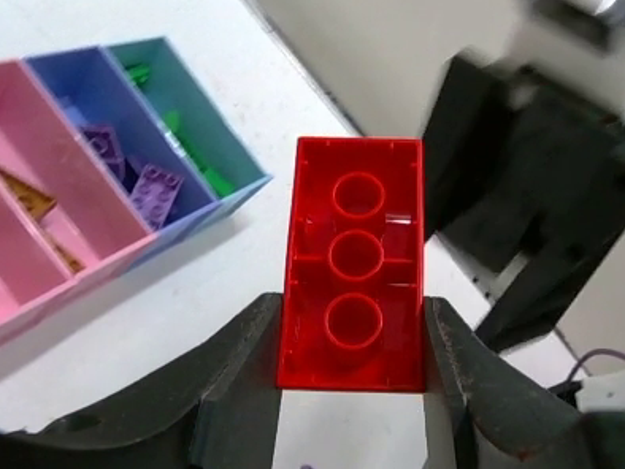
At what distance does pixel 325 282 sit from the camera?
5.66 inches

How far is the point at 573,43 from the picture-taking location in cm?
23.2

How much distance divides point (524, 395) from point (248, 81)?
28.41 inches

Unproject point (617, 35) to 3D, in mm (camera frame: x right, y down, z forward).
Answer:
(110, -72, 214)

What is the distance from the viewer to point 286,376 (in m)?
0.14

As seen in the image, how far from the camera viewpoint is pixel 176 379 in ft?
0.31

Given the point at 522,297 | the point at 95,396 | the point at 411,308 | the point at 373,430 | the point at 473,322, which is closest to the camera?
the point at 411,308

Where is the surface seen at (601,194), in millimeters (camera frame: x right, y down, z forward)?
(109, -15, 225)

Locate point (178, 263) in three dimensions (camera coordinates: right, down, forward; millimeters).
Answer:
(-118, 26, 569)

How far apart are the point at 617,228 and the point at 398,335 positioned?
0.13m

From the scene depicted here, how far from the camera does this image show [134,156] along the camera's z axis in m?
0.56

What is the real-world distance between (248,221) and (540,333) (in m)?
0.41

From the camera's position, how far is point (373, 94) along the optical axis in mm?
928

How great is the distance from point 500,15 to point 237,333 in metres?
0.78

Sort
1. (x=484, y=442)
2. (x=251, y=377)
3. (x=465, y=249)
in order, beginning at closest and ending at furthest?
(x=484, y=442), (x=251, y=377), (x=465, y=249)

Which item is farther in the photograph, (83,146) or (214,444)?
(83,146)

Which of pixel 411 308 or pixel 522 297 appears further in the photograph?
pixel 522 297

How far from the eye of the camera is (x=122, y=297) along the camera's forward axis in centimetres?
52.0

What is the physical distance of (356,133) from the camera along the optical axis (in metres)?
0.88

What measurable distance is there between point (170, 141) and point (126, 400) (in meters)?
0.47

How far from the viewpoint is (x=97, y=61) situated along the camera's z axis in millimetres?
540

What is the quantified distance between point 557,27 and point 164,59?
444mm

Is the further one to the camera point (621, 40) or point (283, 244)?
point (283, 244)
